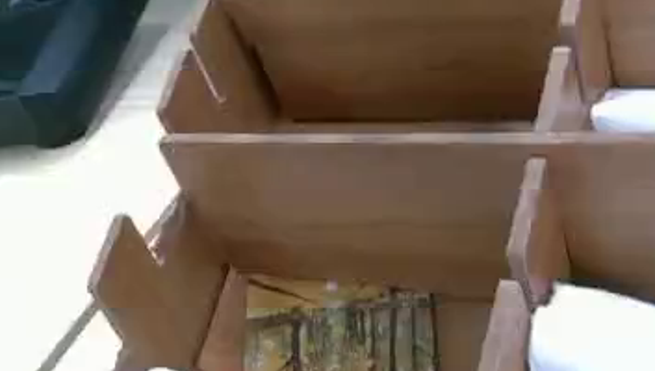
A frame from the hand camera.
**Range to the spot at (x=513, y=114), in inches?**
8.6 inches

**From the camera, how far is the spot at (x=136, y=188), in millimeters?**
381 millimeters

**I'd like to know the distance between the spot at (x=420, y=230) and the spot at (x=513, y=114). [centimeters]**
4.7 centimeters

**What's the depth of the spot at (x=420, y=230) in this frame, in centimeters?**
19.4 centimeters

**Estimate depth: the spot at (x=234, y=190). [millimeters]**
213 millimeters

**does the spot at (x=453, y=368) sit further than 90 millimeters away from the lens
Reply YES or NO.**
YES

